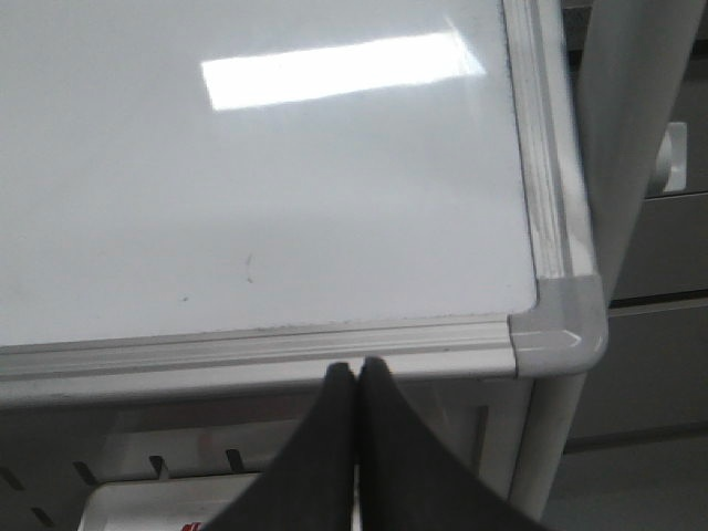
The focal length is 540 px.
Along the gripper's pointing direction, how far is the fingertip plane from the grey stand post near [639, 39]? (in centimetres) 6.3
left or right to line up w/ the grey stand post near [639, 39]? right
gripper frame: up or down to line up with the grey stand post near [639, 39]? up
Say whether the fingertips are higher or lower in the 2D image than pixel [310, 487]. higher
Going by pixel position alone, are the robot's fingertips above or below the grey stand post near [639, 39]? below
